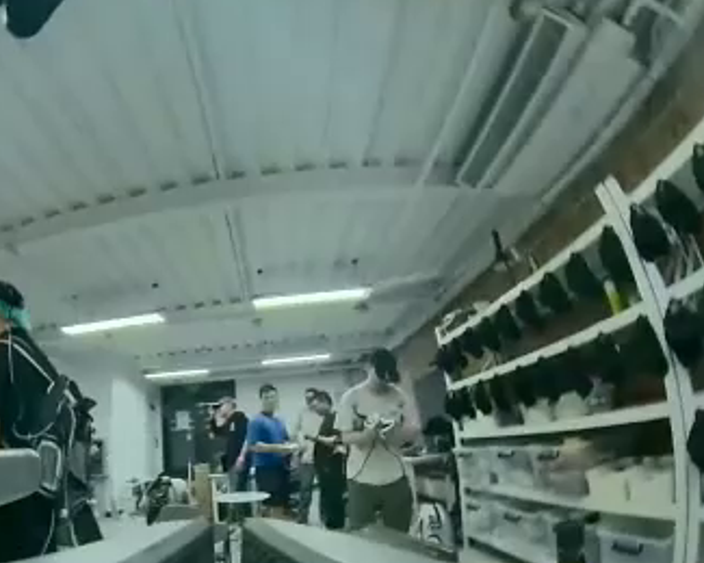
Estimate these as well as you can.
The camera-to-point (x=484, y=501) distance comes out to 7.9ft.
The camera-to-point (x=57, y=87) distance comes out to 4.1ft.
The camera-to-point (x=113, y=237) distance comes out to 7.9ft.
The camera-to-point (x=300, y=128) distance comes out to 7.1ft.
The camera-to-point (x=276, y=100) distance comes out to 6.3ft.
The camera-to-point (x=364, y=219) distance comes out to 10.7ft.
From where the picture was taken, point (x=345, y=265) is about 13.0ft away.
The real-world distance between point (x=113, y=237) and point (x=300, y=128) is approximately 6.0ft.
